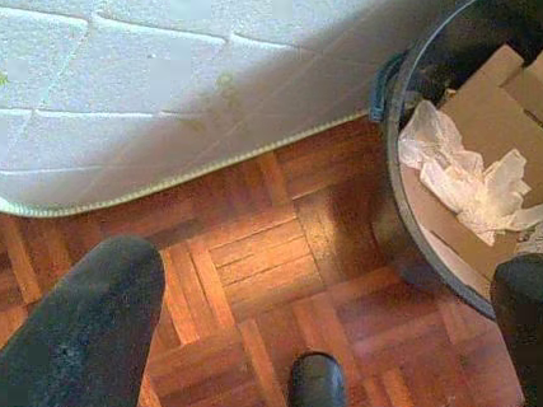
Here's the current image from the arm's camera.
Prompt: Can you measure the parquet floor at [243, 319] to point [177, 342] in centimeters? Digits only.
Response: 8.6

Prompt: How far does the parquet floor at [243, 319] lie from the point of view of this shot in centimeters? Digits only.
Response: 63.0

Prompt: How far does point [244, 393] lie from the point of view of this shot in centimeters? Digits only.
Response: 61.1

Prompt: Of point [177, 342] and point [20, 162], which is a longer way from the camera?
Response: point [177, 342]

Prompt: Tell me which of point [27, 392] and point [275, 387] is more distant from the lens.
Response: point [275, 387]

Prompt: Tell me how far into the scene point [131, 200] sits, measured from the camera. Answer in centimeters. Digits only.
Response: 65.9

Prompt: Depth to point [527, 73], please. Answer in centimeters. Digits only.
Response: 48.0

Prompt: Straight-line distance, point [244, 393] to point [27, 392] in centimeters? Digits only.
Response: 59.2

